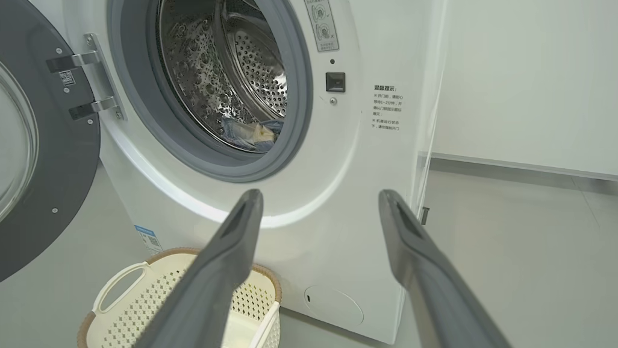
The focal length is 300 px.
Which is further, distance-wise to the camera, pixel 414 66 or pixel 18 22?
pixel 18 22

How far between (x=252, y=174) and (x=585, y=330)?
679 millimetres

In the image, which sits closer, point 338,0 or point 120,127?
point 338,0

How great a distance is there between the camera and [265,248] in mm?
494

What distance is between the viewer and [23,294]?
0.687 m

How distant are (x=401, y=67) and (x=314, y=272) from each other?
33.9cm

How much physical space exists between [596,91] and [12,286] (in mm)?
1620

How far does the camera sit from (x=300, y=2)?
0.312m

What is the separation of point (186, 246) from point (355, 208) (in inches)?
15.84

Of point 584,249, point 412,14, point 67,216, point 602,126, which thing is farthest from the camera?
point 602,126

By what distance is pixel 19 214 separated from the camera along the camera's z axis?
40.5 cm

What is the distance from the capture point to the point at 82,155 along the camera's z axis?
47.3 cm

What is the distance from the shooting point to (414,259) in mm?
82

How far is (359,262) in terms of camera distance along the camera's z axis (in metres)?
0.426

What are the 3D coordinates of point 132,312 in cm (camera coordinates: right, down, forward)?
(-32.8, 25.6, 52.3)

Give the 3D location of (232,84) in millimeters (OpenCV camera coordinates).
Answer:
(-185, -214, 725)

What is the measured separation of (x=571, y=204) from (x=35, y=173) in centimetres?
125.7

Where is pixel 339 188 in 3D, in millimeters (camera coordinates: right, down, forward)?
(39, 19, 375)

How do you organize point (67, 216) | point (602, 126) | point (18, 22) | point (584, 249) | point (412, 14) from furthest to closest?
point (602, 126)
point (584, 249)
point (67, 216)
point (18, 22)
point (412, 14)

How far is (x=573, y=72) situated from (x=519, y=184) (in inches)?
14.23

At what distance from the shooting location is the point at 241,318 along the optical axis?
1.891ft

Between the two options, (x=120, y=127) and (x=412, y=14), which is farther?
(x=120, y=127)

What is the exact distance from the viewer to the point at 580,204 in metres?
0.843
